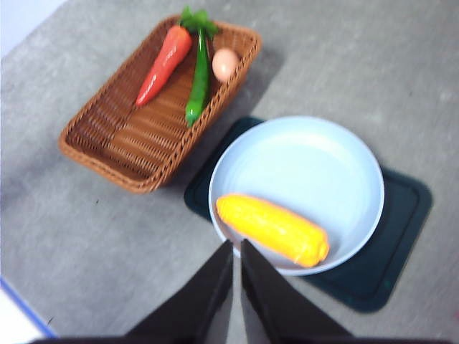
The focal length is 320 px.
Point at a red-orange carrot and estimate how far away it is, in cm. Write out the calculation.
Location: (166, 64)
Opposite edges: (150, 100), (184, 28)
Size in the image = √((184 - 150)² + (100 - 28)²) = 80 px
Real size ≈ 12.6 cm
Distance = focal length × real size / size in the image = 320 × 12.6 / 80 = 50.4 cm
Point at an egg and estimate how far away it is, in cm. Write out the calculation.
Location: (226, 64)
Opposite edges: (216, 78), (231, 49)
Size in the image = √((231 - 216)² + (78 - 49)²) = 33 px
Real size ≈ 5.2 cm
Distance = focal length × real size / size in the image = 320 × 5.2 / 33 = 50.4 cm
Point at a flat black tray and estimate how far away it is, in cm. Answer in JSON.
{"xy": [401, 216], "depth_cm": 36.1}
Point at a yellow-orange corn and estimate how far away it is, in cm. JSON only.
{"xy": [272, 228], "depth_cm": 34.1}
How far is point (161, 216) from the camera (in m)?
0.434
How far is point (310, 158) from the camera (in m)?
0.418
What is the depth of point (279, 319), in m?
0.070
